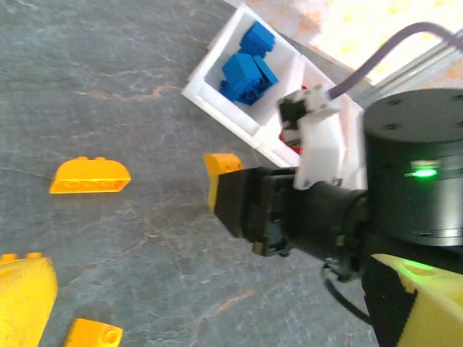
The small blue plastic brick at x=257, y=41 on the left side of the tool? No.
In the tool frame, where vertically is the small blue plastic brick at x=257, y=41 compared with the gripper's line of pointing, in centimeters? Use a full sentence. In the wrist view, the vertical jog that puts the tool tip in line with the small blue plastic brick at x=257, y=41 is 2.4 centimetres up.
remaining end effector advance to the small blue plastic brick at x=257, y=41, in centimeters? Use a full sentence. The approach depth from the fingertips to the small blue plastic brick at x=257, y=41 is about 40.9 centimetres.
